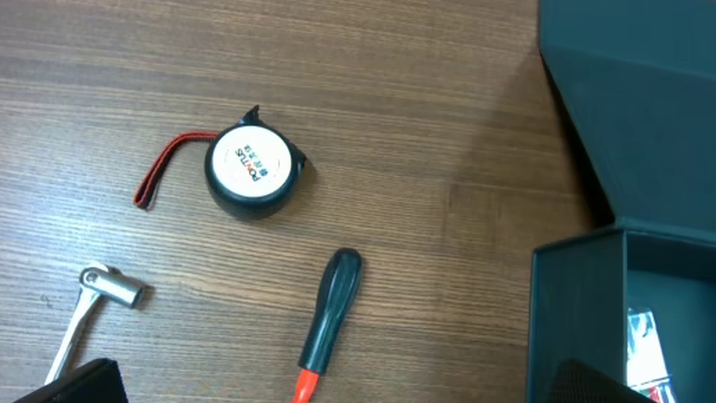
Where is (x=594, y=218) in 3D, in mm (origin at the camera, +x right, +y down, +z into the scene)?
(170, 12, 329)

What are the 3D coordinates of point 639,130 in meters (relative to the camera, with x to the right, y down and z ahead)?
(0.185, -0.046, 0.303)

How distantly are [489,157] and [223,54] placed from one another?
200mm

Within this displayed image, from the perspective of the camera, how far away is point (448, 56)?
34.2cm

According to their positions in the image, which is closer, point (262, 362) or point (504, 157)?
point (262, 362)

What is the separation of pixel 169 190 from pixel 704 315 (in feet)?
1.244

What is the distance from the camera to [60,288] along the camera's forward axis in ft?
0.833

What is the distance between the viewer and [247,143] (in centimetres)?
25.8

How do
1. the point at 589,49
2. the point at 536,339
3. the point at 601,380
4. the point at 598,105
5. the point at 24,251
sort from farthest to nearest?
the point at 589,49 → the point at 598,105 → the point at 536,339 → the point at 24,251 → the point at 601,380

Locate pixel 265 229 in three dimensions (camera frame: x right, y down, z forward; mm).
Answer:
(-59, 18, 285)

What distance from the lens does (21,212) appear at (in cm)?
26.0

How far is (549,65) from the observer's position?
345 millimetres

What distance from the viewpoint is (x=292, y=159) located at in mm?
262

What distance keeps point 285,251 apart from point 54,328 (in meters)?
0.141

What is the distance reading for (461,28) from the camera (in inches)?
13.80

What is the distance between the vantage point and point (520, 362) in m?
0.293

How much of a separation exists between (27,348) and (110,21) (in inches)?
8.46

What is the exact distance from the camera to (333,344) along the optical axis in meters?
0.263

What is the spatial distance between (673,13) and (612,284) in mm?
285

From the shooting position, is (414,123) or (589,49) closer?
(414,123)

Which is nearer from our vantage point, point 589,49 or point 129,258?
point 129,258

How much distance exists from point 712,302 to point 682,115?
137 mm

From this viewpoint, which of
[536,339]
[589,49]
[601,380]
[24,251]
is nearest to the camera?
[601,380]
